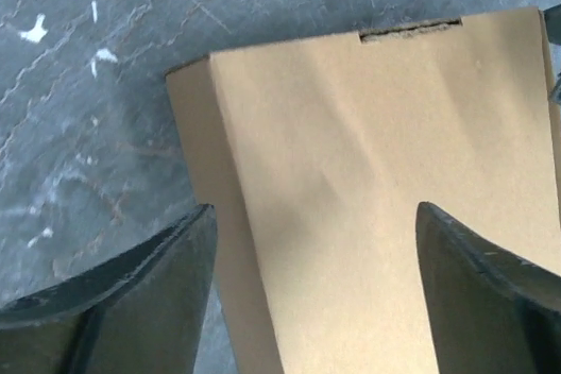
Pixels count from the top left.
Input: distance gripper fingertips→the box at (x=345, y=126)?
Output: ~3.9 centimeters
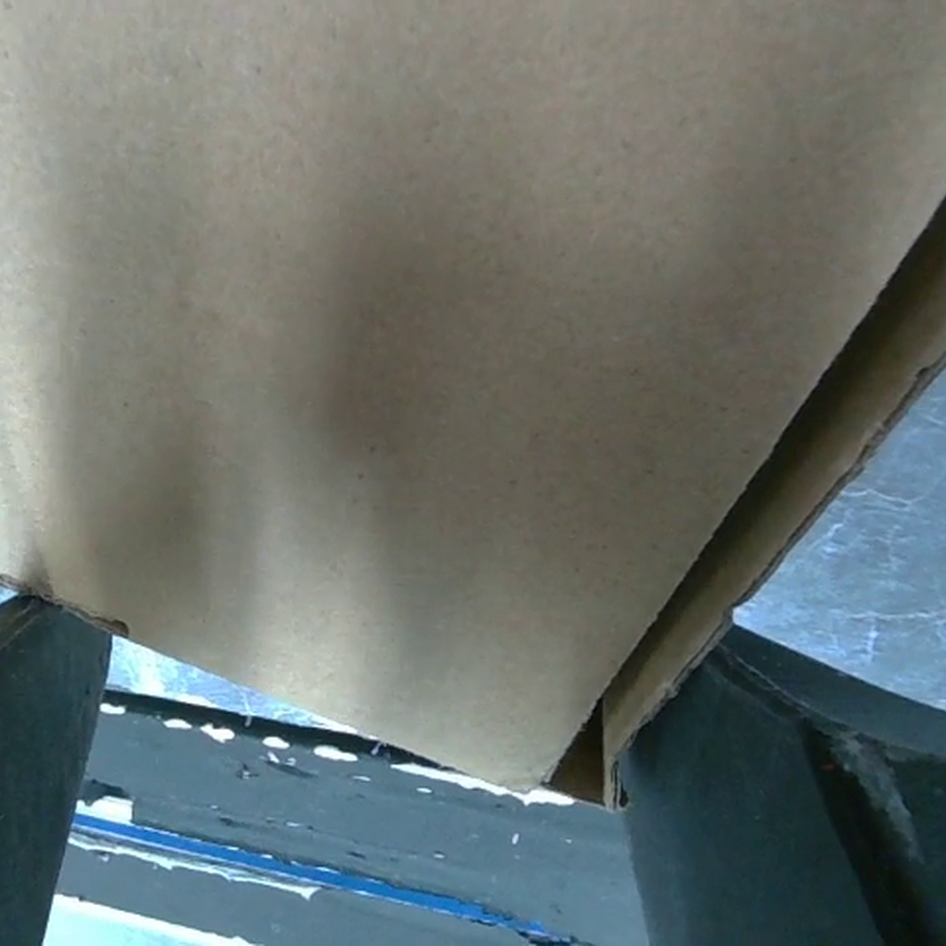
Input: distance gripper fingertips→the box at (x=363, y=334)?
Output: ~7.7 centimeters
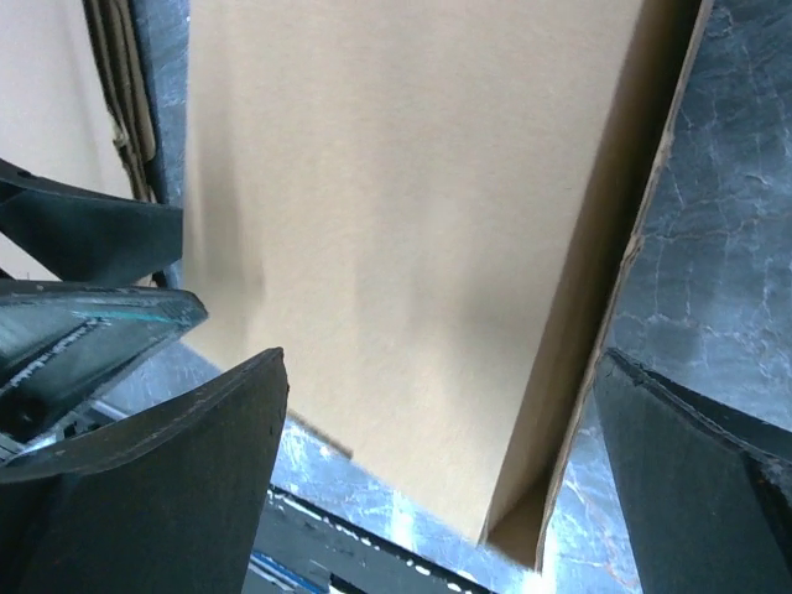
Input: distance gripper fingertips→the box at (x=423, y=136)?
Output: ~6.8 centimeters
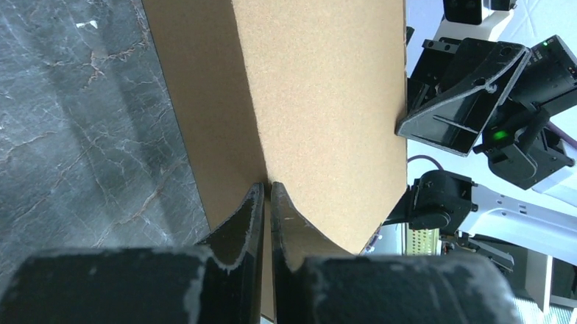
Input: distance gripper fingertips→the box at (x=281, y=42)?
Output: ~6.6 centimeters
